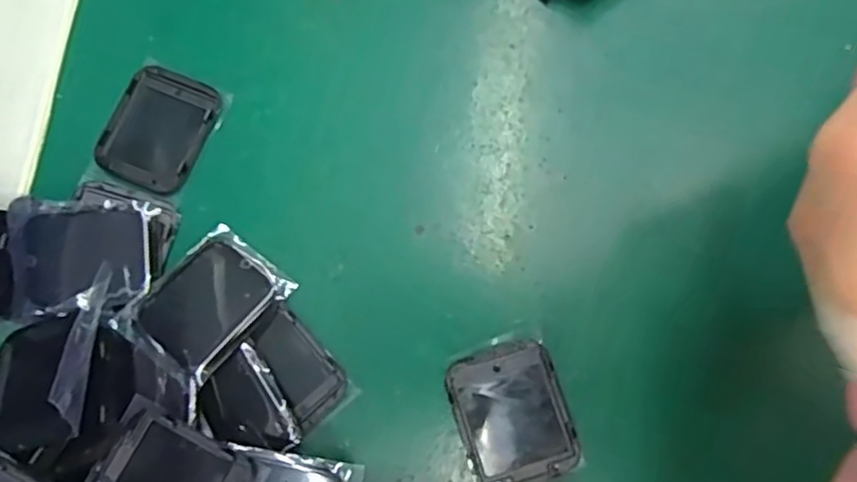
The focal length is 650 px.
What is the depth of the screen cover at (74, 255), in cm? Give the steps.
Endpoints: (0, 267), (151, 267)
True size ≈ 4.7 cm
Size in pixels = 151 − 0 = 151 px
Depth = focal length × true size / size in pixels = 650 × 4.7 / 151 = 20.2 cm
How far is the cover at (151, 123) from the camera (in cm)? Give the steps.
Endpoints: (189, 77), (130, 183)
True size ≈ 4.1 cm
Size in pixels = √((189 − 130)² + (183 − 77)²) = 121 px
Depth = focal length × true size / size in pixels = 650 × 4.1 / 121 = 22.0 cm
